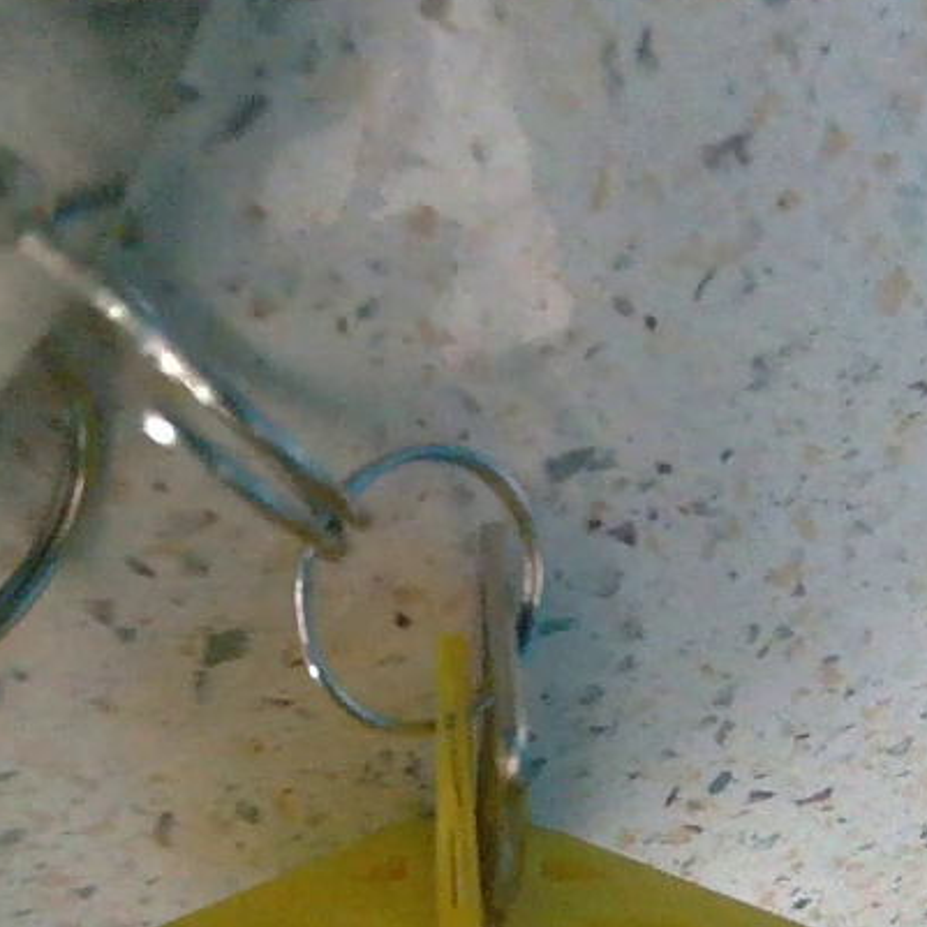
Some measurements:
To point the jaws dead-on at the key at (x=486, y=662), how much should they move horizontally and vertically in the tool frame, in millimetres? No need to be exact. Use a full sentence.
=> The horizontal and vertical correction to target the key at (x=486, y=662) is 1 mm right and 27 mm up.
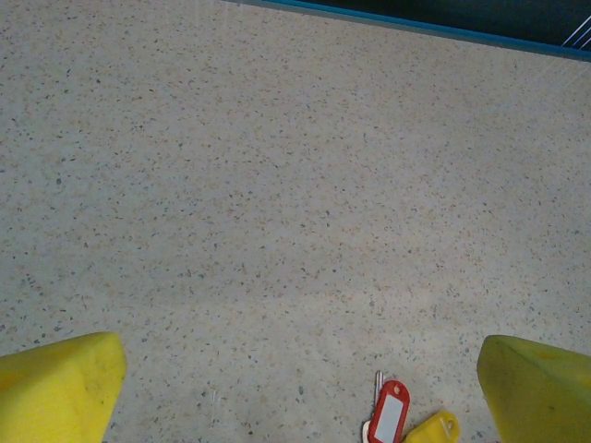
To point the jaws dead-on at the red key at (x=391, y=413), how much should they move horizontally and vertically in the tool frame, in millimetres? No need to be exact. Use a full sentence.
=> The horizontal and vertical correction to target the red key at (x=391, y=413) is 64 mm right and 160 mm down.
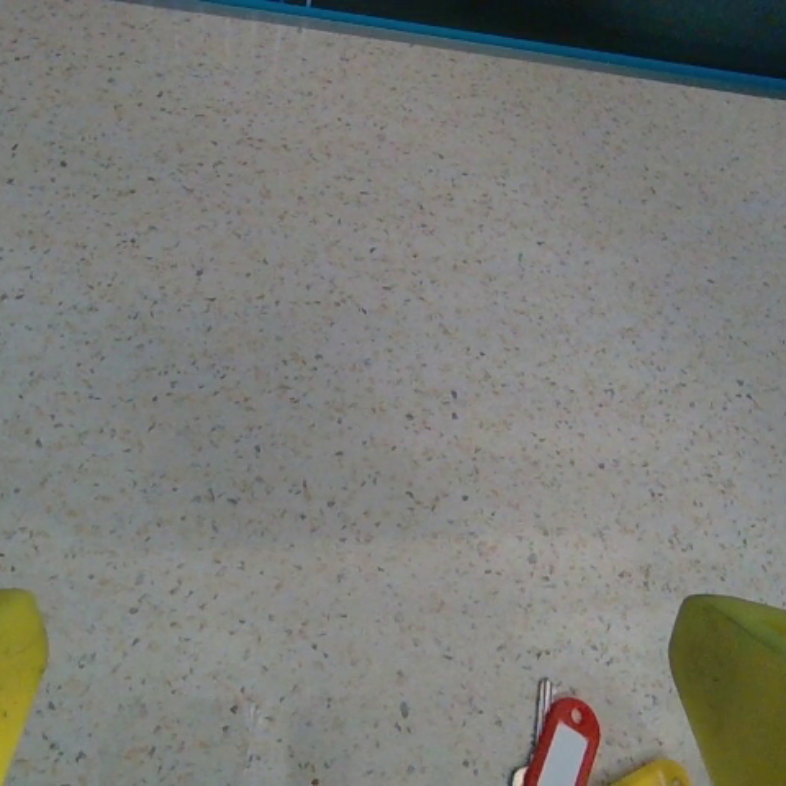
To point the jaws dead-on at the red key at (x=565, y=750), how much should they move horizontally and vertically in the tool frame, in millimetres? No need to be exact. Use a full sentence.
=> The horizontal and vertical correction to target the red key at (x=565, y=750) is 82 mm right and 163 mm down.
